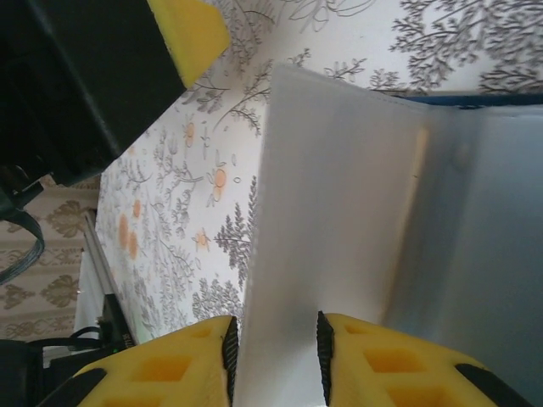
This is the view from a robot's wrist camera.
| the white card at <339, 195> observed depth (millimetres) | 87 |
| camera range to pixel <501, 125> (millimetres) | 86 |
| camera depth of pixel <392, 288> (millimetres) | 107 |
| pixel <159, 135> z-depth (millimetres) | 286 |
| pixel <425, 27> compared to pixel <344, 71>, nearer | pixel <425, 27> |
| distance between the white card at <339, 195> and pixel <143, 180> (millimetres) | 271 |
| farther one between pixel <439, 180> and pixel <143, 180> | pixel <143, 180> |
